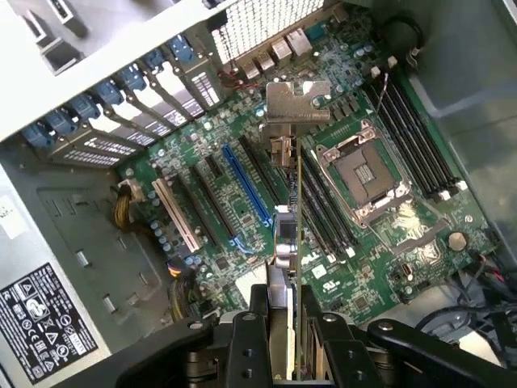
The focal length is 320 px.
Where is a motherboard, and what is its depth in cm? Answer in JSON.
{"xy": [393, 220], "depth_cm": 34.2}
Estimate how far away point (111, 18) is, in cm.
36.2
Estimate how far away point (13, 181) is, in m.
0.205
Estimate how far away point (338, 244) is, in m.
0.340
